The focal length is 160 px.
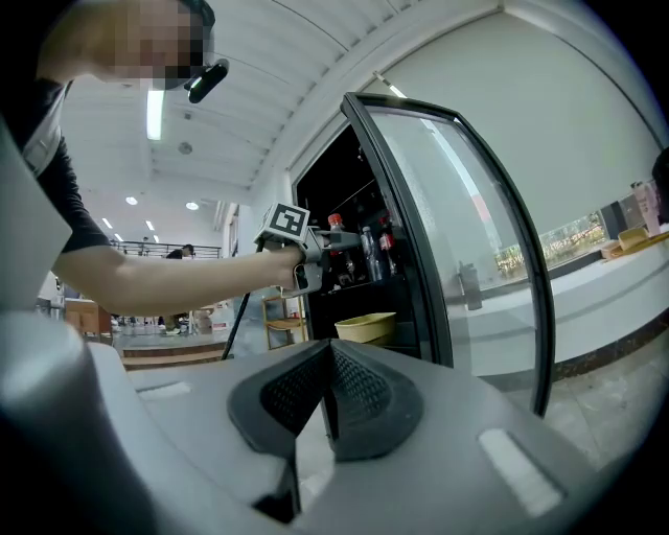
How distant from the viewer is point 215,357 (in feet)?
4.38

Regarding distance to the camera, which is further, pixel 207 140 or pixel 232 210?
pixel 232 210

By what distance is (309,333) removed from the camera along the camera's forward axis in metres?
0.45

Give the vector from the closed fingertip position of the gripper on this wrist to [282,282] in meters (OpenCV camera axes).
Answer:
(-0.074, -0.019, 0.145)

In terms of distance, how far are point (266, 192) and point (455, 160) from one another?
94.75 inches

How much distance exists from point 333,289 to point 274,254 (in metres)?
0.32

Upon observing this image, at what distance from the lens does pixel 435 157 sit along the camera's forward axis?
79.3cm

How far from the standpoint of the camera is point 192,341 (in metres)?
1.53

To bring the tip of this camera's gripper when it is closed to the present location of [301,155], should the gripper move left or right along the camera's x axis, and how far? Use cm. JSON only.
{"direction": "left", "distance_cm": 42.5}

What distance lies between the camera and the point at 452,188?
733mm

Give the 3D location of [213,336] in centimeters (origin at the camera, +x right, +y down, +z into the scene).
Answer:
(-161.1, 102.0, 173.7)

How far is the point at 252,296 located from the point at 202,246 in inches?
270.68

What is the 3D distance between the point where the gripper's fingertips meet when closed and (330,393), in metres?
0.46

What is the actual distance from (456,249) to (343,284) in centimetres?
62.4

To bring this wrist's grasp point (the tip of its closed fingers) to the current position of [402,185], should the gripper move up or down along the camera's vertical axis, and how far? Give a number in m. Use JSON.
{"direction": "up", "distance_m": 0.172}

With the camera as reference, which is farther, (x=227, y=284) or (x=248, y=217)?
(x=248, y=217)

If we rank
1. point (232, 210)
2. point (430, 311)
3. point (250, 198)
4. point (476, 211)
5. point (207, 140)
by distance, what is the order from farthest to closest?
point (232, 210) → point (250, 198) → point (207, 140) → point (476, 211) → point (430, 311)

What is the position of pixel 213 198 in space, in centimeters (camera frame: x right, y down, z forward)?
(-215.1, -116.6, 236.4)

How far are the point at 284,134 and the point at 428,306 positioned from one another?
8.220 feet

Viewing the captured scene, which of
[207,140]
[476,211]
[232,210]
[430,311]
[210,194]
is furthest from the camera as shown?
[232,210]

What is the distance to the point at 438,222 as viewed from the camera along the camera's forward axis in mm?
769

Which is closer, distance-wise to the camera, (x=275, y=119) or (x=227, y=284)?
(x=227, y=284)

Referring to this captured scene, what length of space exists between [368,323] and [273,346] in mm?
1381

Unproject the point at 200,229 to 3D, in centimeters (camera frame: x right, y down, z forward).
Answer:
(-599.1, -148.8, 588.1)

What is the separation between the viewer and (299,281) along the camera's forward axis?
258mm

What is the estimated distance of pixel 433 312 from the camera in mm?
190

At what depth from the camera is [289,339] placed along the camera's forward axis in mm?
1475
